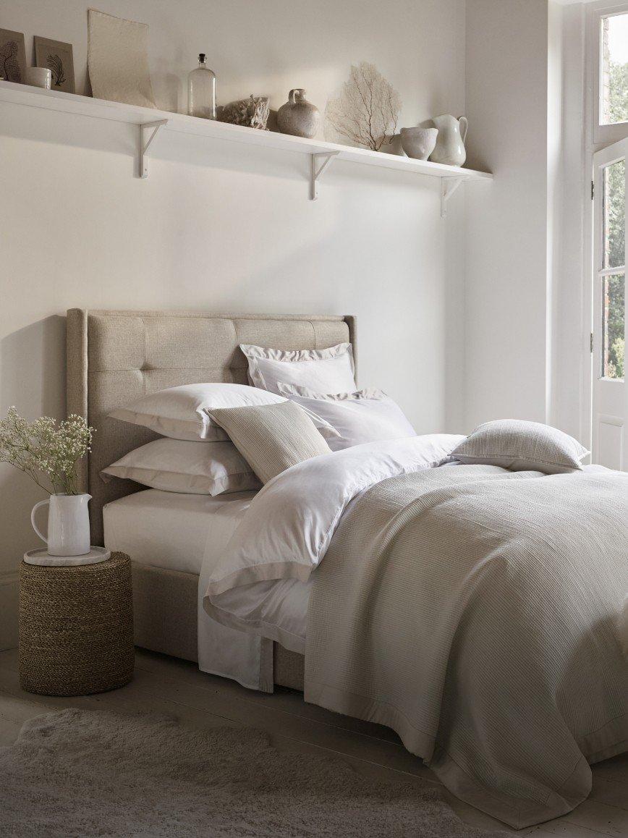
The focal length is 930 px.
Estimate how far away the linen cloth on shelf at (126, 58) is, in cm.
332.0
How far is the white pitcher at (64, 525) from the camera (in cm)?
279.1
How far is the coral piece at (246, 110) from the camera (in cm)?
364.8
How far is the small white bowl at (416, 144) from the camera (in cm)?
441.8
